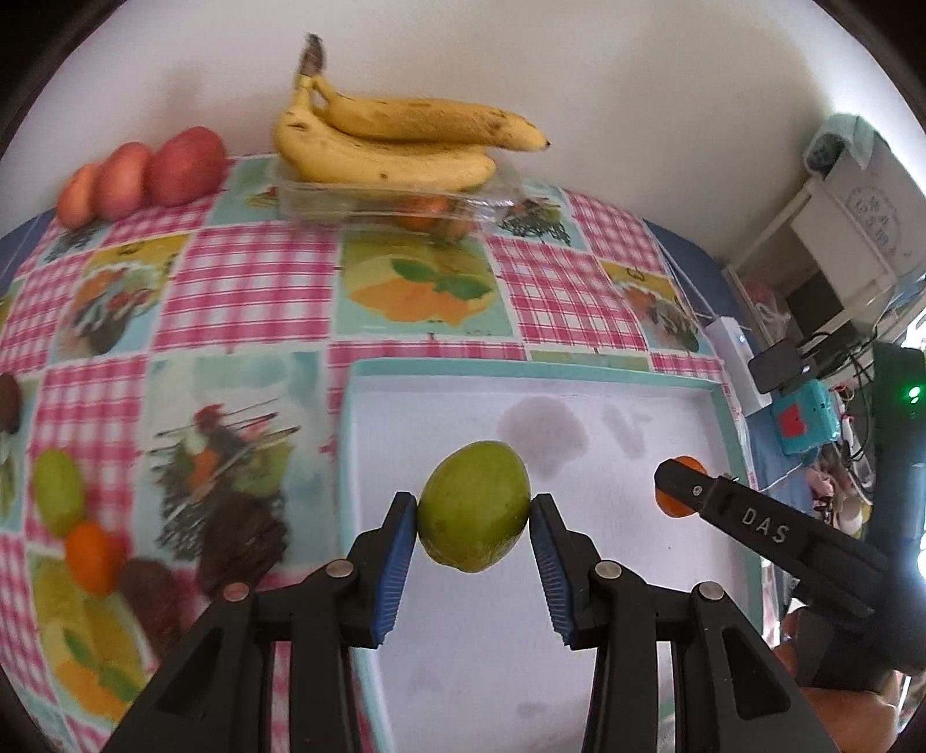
Suppose the orange at (670, 505) gets nudged to the left in the picture; would it end up more centred? -> yes
In this photo, which edge of the orange at (670, 505) faces toward the green fruit at (474, 505): left or right? -> left
